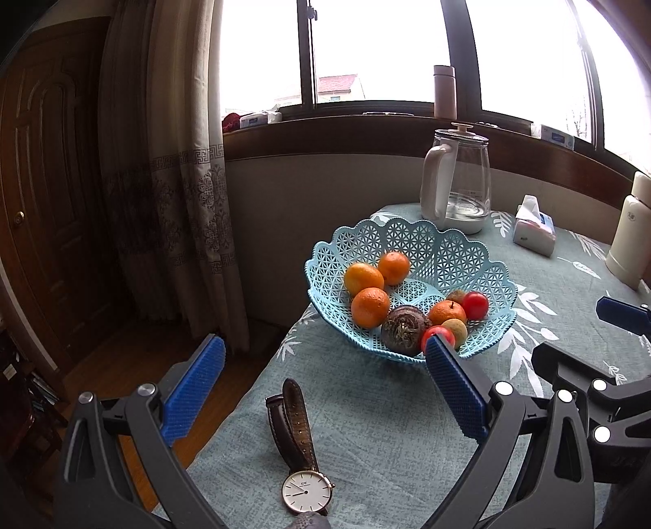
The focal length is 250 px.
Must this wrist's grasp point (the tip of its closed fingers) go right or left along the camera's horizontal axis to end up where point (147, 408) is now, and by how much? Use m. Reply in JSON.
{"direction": "left", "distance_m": 0.053}

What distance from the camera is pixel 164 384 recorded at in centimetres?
6.8

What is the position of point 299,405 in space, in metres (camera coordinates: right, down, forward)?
(-0.015, 0.089, 0.144)

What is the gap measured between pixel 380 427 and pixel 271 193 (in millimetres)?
805

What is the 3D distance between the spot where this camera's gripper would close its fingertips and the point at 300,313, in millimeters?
935

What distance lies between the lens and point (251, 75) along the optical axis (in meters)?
0.77

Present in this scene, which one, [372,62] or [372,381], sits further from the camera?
[372,62]

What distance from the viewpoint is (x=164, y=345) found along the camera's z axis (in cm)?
111.5

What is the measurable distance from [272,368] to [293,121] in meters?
0.72

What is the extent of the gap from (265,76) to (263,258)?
0.75 m

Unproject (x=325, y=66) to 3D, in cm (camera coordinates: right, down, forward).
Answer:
(0.7, -71.7, 68.6)

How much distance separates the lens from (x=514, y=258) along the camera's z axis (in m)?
0.33

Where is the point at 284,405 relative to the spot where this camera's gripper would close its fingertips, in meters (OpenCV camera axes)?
(-0.026, 0.058, 0.020)

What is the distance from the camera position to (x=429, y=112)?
24.30 inches

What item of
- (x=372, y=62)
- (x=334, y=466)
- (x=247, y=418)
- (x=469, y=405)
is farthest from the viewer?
(x=372, y=62)

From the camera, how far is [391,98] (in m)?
0.68

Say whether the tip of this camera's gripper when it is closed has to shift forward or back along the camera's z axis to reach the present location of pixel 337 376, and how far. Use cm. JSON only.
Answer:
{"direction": "forward", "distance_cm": 6.2}

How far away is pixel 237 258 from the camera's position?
1.04m

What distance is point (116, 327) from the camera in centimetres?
117.4

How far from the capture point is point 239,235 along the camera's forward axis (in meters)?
0.98

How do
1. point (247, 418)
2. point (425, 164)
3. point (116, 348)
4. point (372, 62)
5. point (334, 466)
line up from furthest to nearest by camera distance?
point (116, 348)
point (372, 62)
point (425, 164)
point (247, 418)
point (334, 466)

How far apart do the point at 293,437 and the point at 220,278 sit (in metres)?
0.87

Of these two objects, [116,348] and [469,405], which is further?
[116,348]

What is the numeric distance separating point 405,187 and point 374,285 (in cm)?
49.7

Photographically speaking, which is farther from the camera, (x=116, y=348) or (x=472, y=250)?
(x=116, y=348)

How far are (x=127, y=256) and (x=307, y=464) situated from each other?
55.89 inches

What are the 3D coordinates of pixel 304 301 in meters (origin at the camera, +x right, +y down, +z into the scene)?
(-0.078, 0.138, 1.008)
